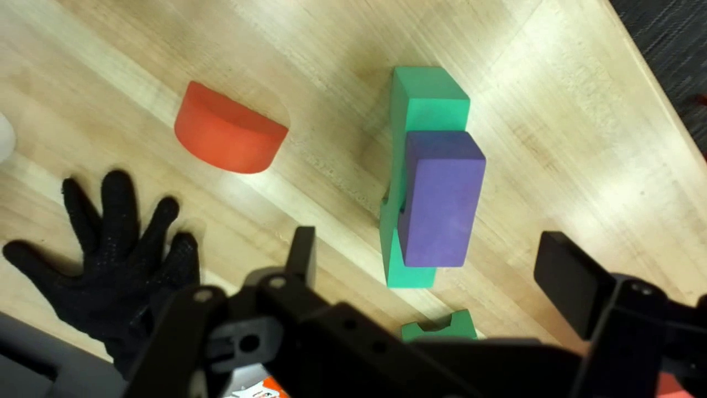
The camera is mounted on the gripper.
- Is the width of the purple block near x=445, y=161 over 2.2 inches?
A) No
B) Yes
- A)
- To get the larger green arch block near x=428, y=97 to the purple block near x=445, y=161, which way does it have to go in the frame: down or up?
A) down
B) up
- A)
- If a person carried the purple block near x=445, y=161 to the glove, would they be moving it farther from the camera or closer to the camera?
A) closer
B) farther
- B)
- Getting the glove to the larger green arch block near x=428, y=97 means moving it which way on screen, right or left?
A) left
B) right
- B)
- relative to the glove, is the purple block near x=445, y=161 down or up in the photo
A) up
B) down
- A)
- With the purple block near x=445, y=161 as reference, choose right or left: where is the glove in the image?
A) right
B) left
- B)
